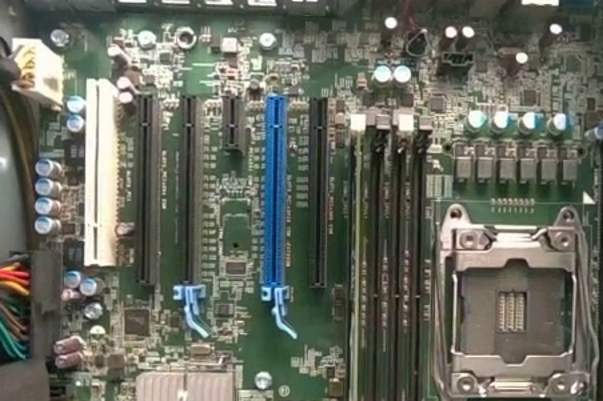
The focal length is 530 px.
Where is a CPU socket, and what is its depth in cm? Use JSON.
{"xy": [507, 296], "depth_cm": 25.8}
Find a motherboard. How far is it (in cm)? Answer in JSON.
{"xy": [343, 243], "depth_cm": 25.7}
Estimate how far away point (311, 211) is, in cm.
25.3
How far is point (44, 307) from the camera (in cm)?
23.5
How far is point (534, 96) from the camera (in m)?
0.26
